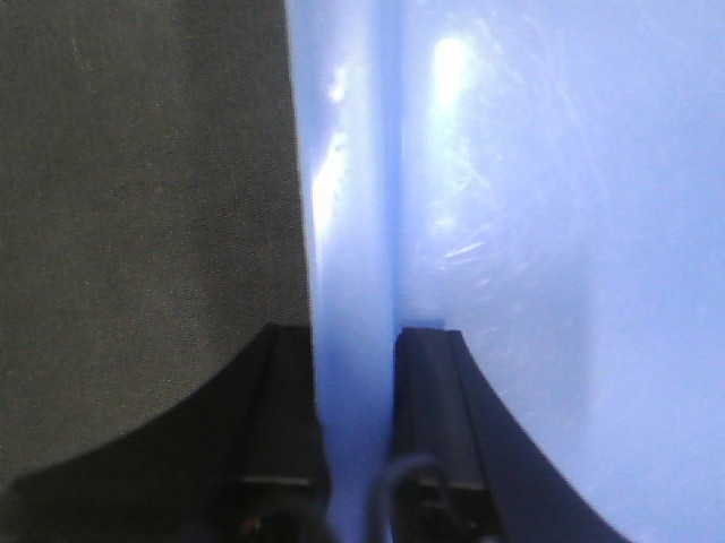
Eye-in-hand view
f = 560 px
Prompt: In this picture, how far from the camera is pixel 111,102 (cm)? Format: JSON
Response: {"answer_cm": 27.8}

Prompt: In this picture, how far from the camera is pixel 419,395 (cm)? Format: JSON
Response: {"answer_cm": 8.8}

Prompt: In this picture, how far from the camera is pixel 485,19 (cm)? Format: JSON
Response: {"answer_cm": 12.9}

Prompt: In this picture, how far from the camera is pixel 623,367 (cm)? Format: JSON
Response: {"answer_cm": 14.2}

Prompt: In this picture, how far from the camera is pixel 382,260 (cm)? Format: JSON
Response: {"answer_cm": 11.1}

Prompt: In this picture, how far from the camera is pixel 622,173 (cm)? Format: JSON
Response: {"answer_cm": 13.3}

